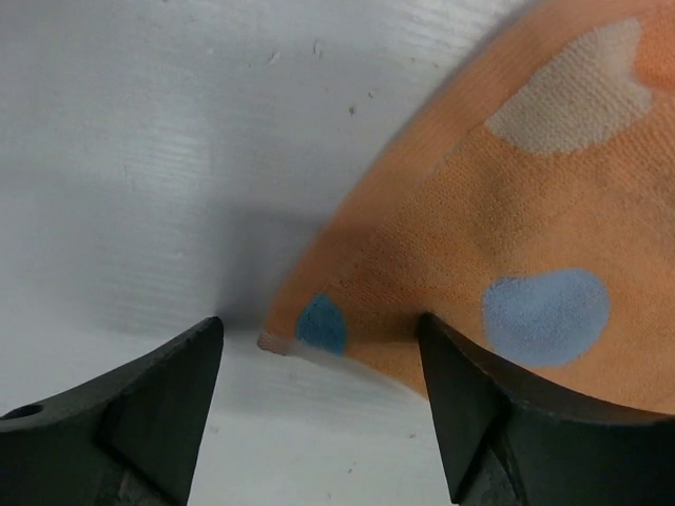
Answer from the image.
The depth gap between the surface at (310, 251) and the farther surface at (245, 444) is 4 centimeters.
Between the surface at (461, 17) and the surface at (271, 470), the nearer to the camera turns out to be the surface at (461, 17).
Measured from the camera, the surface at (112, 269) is 14 centimeters away.
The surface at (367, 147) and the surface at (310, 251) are 4 centimeters apart.
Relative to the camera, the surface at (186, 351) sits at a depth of 11 centimeters.
